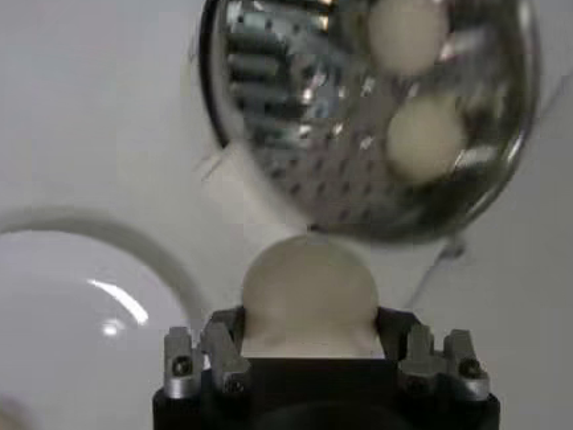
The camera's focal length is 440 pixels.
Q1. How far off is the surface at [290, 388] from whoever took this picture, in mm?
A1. It's about 150 mm away.

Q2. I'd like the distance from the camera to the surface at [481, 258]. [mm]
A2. It's roughly 614 mm from the lens.

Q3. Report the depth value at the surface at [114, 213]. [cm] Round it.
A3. It's about 48 cm away.

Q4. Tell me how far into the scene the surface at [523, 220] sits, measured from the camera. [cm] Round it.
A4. I'd say 60 cm.

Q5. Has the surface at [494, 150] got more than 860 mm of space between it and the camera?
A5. nope

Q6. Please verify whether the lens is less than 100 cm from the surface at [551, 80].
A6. yep

